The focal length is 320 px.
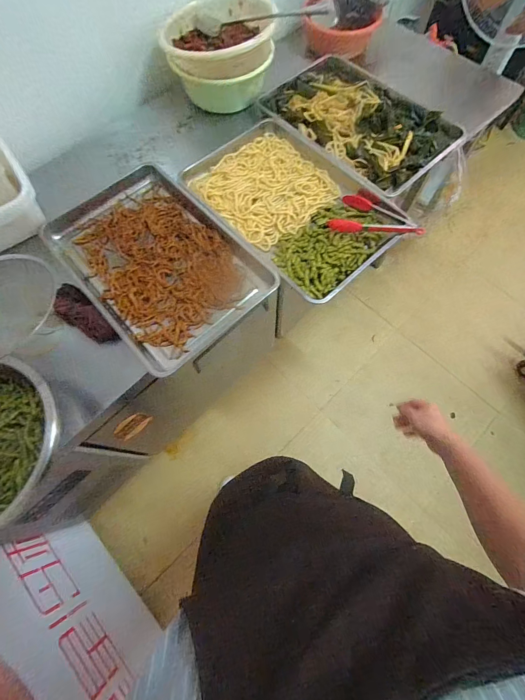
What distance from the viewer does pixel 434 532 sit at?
110.3 centimetres

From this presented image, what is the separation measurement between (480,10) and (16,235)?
1.66 m

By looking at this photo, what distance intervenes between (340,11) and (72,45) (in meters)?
0.85

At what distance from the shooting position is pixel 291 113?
3.067 ft

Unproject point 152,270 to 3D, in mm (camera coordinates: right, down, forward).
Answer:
(-277, -200, 806)

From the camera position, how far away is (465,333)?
1.48 m

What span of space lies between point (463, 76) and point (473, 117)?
15.4 cm

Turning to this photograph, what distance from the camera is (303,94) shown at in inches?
39.06

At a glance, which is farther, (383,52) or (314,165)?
(383,52)

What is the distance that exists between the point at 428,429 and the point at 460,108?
138.3cm

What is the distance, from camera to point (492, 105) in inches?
45.71

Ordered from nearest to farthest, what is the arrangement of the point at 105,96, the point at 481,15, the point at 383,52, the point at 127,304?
1. the point at 127,304
2. the point at 105,96
3. the point at 481,15
4. the point at 383,52

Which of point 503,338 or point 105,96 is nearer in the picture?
point 105,96

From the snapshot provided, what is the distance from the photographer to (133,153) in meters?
0.92

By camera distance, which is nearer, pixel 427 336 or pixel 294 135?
pixel 294 135

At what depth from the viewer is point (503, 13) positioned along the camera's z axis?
1093mm

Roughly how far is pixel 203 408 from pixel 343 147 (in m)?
1.06

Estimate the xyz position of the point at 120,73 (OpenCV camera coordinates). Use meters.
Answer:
(-0.384, -0.749, 0.872)

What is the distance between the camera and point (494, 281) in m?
1.54

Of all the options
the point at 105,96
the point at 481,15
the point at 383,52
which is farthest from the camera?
the point at 383,52

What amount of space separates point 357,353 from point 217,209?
0.89 m

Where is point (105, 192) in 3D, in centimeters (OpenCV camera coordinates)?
(-43.1, -43.3, 88.6)

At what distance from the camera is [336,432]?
1351 millimetres
